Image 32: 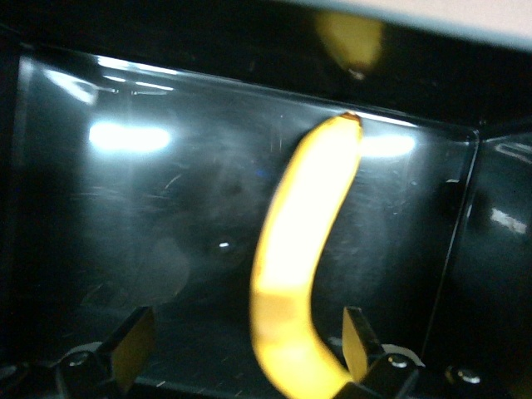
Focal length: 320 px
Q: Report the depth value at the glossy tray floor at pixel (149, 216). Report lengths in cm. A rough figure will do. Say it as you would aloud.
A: twenty-one centimetres
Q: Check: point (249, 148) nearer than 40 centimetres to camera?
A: yes
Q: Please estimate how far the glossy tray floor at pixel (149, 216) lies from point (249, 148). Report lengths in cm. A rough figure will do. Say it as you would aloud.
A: eight centimetres
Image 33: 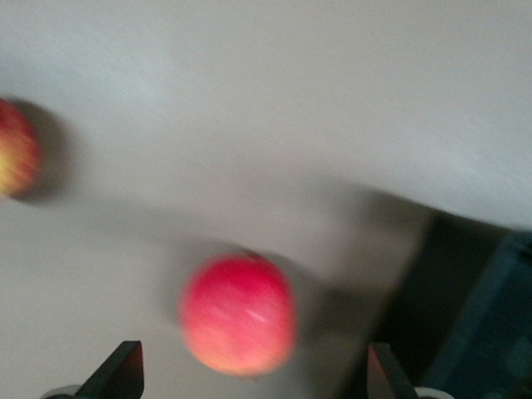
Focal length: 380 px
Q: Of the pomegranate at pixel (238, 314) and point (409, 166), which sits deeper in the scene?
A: point (409, 166)
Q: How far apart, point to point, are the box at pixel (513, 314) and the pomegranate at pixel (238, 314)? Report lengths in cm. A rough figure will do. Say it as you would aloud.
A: twenty-three centimetres
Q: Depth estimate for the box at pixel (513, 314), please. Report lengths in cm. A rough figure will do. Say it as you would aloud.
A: thirty centimetres
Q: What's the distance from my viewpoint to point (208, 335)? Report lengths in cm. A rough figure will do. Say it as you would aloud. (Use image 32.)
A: twenty-two centimetres
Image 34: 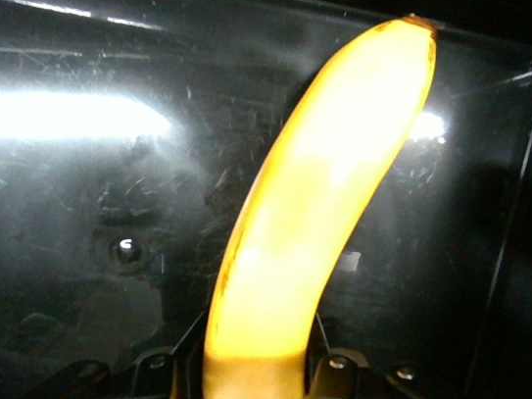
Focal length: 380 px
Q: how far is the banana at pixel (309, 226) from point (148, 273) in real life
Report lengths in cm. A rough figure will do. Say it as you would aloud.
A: eight centimetres
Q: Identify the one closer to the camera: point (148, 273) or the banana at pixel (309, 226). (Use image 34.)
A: the banana at pixel (309, 226)
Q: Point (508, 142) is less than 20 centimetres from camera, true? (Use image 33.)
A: no
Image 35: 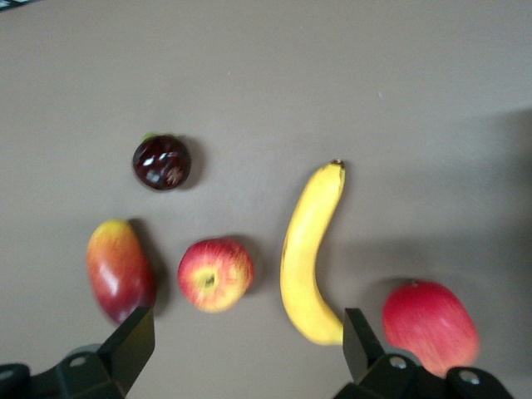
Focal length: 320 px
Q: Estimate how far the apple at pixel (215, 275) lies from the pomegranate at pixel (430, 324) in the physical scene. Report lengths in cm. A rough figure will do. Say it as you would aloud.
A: nineteen centimetres
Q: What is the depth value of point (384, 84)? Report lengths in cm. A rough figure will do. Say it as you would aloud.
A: thirty-two centimetres
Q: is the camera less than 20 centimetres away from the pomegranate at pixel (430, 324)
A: no
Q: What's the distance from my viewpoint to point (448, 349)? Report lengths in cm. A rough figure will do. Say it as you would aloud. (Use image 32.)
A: twenty-one centimetres
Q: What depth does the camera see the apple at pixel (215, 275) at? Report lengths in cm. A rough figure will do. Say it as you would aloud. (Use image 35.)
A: thirty-one centimetres
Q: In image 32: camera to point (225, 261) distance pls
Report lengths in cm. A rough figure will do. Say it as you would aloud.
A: twenty-two centimetres
